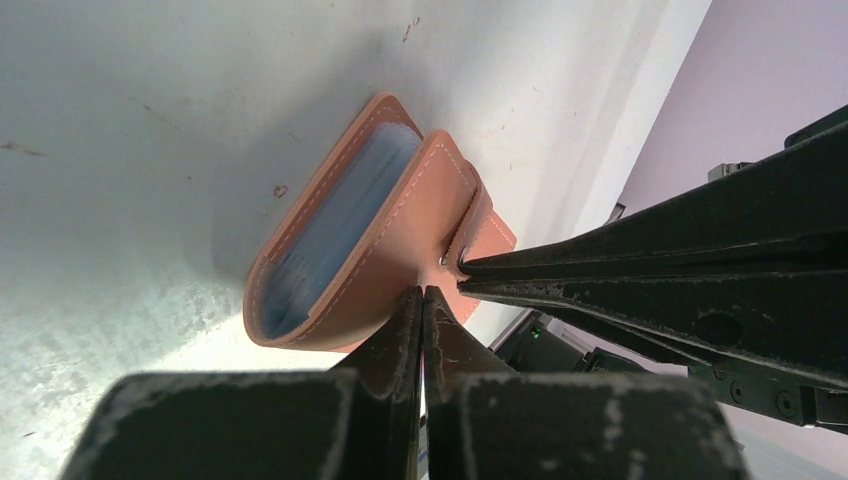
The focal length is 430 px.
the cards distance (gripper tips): 1.6 inches
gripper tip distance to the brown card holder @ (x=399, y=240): 1.5 inches
